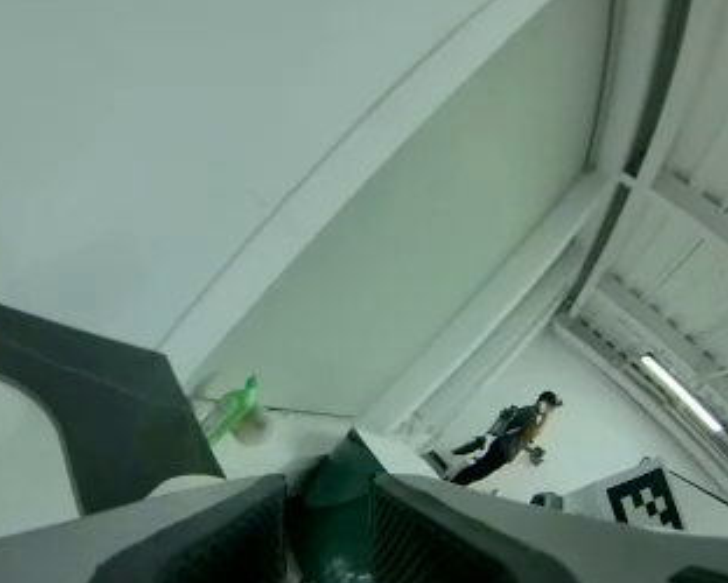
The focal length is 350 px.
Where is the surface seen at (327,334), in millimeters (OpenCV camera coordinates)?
(-118, 142, 1144)

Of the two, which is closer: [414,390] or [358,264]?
[358,264]

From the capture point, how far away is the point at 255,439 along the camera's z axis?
94.6 centimetres

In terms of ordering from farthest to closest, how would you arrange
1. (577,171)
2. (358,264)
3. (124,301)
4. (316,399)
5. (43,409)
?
(577,171), (316,399), (358,264), (124,301), (43,409)

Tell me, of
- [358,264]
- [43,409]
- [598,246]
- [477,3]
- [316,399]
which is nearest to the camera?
[43,409]

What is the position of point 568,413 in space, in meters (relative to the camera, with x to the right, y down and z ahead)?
(2.561, 1.487, 3.980)

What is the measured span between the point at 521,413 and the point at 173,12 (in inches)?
153.91

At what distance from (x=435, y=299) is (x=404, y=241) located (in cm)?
57.2

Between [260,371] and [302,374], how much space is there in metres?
0.22

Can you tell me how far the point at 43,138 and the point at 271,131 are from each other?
23.5 cm

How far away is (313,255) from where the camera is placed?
0.83 metres

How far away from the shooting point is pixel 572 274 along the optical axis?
3.04 metres

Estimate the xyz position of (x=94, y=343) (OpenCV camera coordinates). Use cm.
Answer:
(-31.8, 6.1, 34.3)

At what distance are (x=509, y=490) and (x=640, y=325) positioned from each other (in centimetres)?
246.2

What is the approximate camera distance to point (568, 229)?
76.82 inches

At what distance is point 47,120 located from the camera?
0.21 meters

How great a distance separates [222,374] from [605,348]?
15.146 feet

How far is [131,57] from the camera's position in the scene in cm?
23.0

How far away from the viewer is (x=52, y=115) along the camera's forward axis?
0.690 ft

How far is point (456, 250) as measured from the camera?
55.17 inches

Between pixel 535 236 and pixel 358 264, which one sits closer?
pixel 358 264

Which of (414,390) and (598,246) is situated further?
(598,246)

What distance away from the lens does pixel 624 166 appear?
184.4 cm
